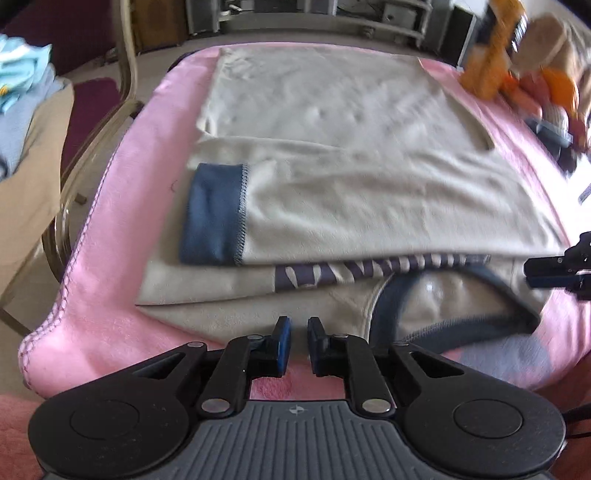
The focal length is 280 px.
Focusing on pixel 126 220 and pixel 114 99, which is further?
pixel 114 99

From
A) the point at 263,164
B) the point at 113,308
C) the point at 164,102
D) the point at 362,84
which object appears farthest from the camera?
the point at 362,84

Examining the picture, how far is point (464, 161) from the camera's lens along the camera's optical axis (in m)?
0.267

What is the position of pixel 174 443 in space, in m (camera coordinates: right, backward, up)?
(-0.027, -0.045, -0.039)

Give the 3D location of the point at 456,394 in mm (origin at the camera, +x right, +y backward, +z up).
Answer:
(43, -59, -37)

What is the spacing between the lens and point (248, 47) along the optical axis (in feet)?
1.335

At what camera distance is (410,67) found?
0.425 meters

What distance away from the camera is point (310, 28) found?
5.429 ft

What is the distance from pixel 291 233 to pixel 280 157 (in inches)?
3.21

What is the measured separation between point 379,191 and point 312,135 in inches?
3.88

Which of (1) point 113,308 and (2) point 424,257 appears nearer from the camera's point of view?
(1) point 113,308

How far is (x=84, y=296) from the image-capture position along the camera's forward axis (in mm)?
162

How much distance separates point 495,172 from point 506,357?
0.762ft

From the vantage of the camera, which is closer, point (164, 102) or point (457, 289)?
point (457, 289)

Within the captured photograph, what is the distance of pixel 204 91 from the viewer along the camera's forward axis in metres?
0.313

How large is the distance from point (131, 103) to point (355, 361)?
437 millimetres

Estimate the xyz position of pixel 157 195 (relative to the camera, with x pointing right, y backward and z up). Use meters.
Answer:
(-0.123, -0.213, 0.056)

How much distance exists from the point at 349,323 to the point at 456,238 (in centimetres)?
12.4

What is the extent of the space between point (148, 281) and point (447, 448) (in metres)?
0.187

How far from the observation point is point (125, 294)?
0.167 metres

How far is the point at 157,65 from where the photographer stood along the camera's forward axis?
4.198ft

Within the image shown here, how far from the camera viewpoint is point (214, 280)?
0.174 metres

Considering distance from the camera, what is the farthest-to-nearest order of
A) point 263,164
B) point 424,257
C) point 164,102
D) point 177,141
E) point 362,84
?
point 362,84
point 164,102
point 177,141
point 263,164
point 424,257
